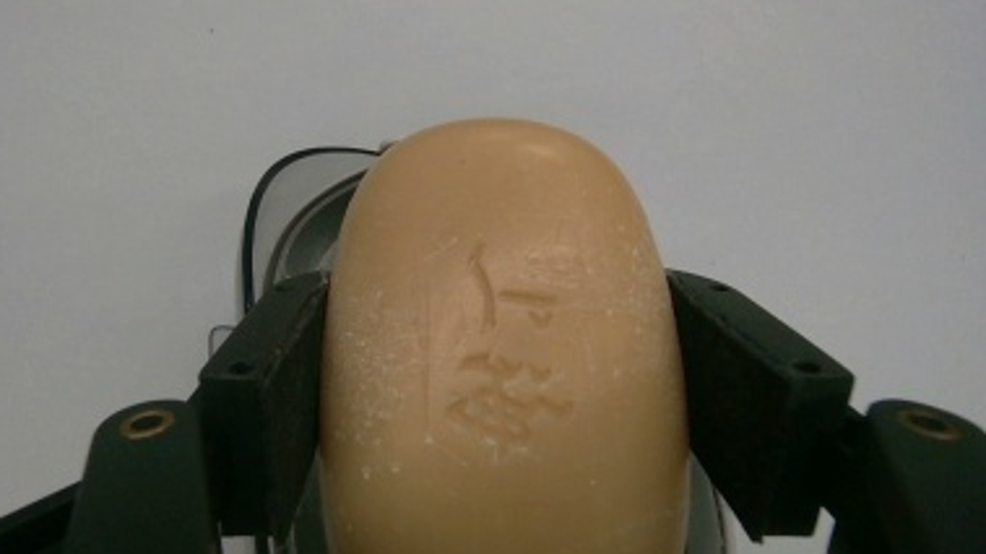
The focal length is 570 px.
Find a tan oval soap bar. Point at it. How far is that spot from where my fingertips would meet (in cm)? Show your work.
Where the fingertips would meet: at (485, 310), depth: about 11.2 cm
Tan oval soap bar: at (506, 422), depth: about 7.1 cm
Forward = object depth - fingertip depth = 7.1 - 11.2 = -4.1 cm
Right of the fingertips: about -0.1 cm
Down from the fingertips: about 1.2 cm
Distance = sqrt(forward^2 + right^2 + down^2) = sqrt((-4.1)^2 + (-0.1)^2 + 1.2^2) = 4.3 cm
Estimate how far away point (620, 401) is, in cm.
7.4
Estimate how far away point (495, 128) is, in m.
0.092
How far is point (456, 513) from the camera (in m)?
0.069
